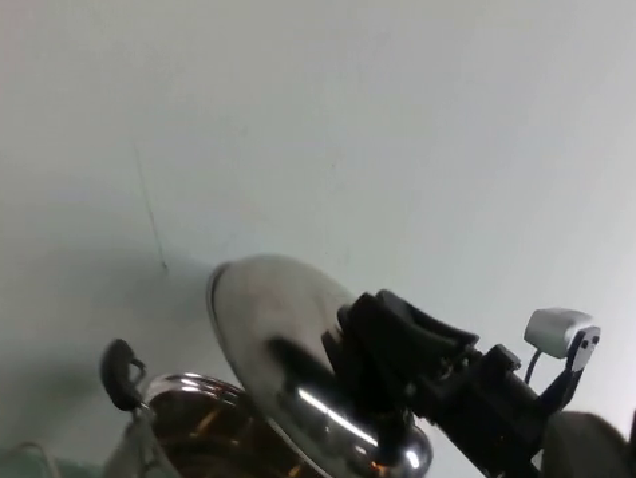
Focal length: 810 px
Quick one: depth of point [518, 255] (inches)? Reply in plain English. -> Point [518, 255] has a depth from the camera of 31 inches.
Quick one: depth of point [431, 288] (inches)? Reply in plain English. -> Point [431, 288] has a depth from the camera of 30 inches.
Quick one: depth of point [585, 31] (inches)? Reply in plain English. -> Point [585, 31] has a depth from the camera of 27 inches.
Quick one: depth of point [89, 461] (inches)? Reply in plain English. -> Point [89, 461] has a depth from the camera of 27 inches.
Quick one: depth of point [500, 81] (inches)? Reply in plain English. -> Point [500, 81] has a depth from the camera of 26 inches.
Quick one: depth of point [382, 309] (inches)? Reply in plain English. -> Point [382, 309] has a depth from the camera of 21 inches.
